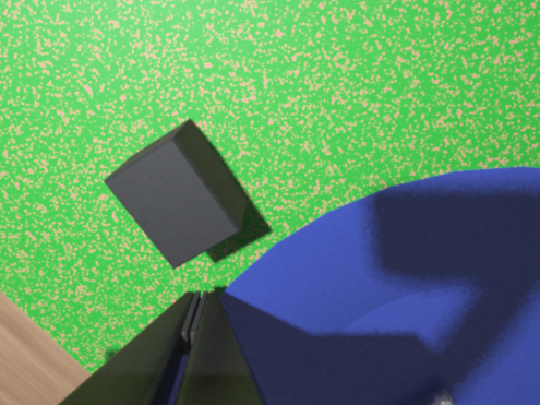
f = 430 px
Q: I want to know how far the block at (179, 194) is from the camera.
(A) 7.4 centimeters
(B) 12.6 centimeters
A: (B) 12.6 centimeters
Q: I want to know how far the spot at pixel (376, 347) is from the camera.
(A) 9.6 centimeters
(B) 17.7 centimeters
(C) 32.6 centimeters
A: (B) 17.7 centimeters
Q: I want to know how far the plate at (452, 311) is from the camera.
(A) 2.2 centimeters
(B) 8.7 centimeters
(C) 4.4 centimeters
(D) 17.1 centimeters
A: (D) 17.1 centimeters
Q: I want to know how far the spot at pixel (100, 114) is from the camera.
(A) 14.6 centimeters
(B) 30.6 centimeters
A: (A) 14.6 centimeters
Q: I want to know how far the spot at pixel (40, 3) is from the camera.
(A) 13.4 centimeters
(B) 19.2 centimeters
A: (A) 13.4 centimeters
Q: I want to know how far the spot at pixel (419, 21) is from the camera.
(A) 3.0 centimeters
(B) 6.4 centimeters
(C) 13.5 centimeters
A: (C) 13.5 centimeters
